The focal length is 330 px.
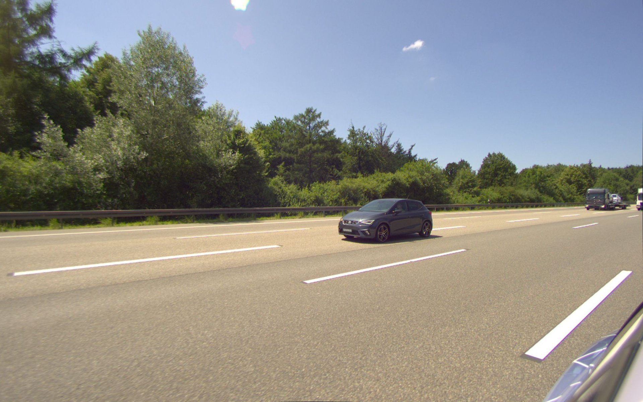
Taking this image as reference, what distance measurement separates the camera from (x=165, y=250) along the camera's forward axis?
8.93 m

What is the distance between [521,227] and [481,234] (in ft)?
17.0

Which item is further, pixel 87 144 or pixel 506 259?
pixel 87 144

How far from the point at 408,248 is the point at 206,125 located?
22.9 metres

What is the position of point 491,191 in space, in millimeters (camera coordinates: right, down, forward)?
(29976, -917, 57061)

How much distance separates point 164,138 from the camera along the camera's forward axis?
72.9 feet

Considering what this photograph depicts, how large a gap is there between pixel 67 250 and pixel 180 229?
5345 millimetres

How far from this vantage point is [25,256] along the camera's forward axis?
26.0ft

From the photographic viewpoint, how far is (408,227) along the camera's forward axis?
11816mm

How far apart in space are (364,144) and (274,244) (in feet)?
174

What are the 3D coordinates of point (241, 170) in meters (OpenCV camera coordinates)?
(-6.10, -2.10, 26.79)

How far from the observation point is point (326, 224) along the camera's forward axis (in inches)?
696

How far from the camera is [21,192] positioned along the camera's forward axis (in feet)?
58.6

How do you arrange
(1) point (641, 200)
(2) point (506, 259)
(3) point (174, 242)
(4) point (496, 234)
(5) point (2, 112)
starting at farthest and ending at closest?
(1) point (641, 200), (5) point (2, 112), (4) point (496, 234), (3) point (174, 242), (2) point (506, 259)

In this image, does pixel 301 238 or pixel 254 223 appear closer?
pixel 301 238

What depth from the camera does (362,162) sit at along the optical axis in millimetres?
65233

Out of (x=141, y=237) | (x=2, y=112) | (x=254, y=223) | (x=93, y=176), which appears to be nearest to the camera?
(x=141, y=237)

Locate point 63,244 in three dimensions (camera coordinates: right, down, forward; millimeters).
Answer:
(-7504, 1353, 9848)

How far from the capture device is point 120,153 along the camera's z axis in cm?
1949

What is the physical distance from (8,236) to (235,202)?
14.8 m

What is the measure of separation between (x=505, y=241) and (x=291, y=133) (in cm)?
4228

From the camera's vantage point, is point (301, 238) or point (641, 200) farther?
point (641, 200)

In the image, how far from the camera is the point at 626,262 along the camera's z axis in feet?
25.8
